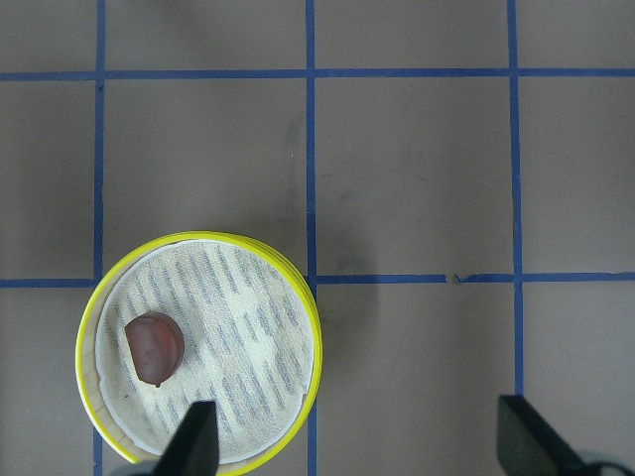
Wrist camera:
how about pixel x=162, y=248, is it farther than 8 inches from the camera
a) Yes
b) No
a
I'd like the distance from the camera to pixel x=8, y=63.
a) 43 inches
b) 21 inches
b
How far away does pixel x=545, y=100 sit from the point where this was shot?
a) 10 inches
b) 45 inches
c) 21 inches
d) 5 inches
c
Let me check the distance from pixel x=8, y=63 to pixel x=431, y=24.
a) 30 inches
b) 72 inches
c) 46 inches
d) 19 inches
d
